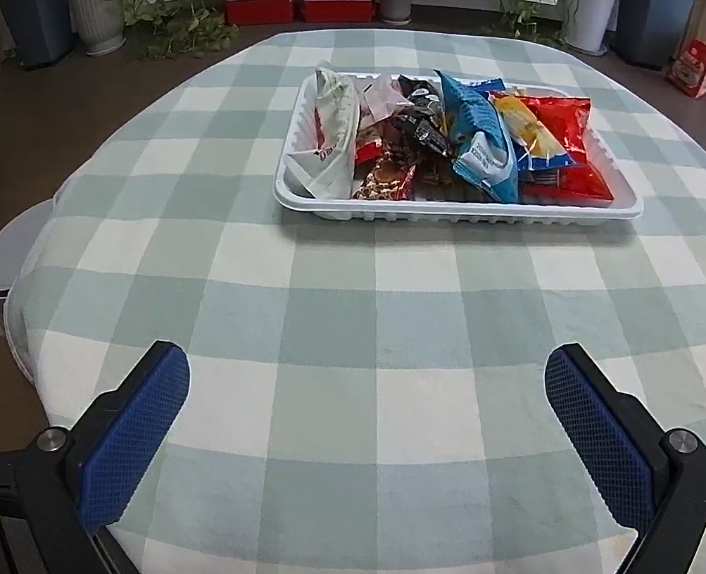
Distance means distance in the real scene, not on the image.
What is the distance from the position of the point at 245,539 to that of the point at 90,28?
234.1 centimetres

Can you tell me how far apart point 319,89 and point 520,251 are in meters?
0.242

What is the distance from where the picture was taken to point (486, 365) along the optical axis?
241 mm

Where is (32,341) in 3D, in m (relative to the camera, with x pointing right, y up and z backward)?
(-0.230, -0.048, -0.251)

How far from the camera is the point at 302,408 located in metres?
0.227

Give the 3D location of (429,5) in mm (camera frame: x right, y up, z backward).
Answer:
(393, 1445, -1904)

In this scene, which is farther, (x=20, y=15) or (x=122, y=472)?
(x=20, y=15)

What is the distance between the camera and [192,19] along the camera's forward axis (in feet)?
5.395

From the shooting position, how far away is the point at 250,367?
0.793 feet

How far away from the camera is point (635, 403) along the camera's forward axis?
0.080 metres

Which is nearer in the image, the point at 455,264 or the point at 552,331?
the point at 552,331

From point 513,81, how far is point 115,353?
50.9 cm

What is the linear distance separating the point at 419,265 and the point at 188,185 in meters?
0.202

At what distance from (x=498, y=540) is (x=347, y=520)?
73mm

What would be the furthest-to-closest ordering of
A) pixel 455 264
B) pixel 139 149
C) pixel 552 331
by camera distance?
pixel 139 149
pixel 455 264
pixel 552 331

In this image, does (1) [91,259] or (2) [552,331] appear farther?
(1) [91,259]

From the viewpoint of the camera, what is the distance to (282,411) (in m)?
0.225

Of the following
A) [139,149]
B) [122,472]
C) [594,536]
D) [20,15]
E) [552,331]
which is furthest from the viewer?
[20,15]

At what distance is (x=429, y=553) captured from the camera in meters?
0.177

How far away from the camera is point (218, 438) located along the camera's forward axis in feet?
0.704

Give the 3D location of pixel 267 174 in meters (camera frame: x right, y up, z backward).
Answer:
(-0.072, 0.093, -0.352)

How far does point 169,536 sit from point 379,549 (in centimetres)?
10.1

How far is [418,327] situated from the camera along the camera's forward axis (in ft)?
0.849
